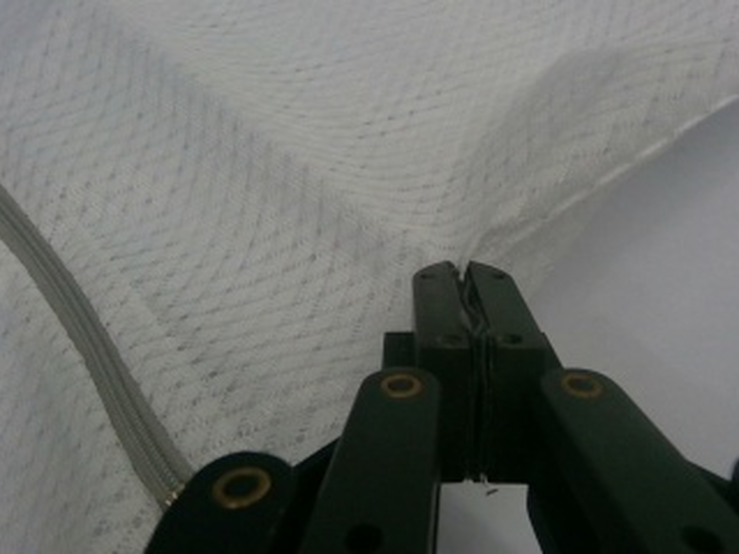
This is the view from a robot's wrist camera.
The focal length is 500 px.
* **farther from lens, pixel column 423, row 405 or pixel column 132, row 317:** pixel column 132, row 317
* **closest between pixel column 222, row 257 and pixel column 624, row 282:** pixel column 624, row 282
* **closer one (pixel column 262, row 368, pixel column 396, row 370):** pixel column 396, row 370
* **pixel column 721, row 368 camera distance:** 12.8 centimetres
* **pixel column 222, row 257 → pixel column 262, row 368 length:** 4.5 centimetres
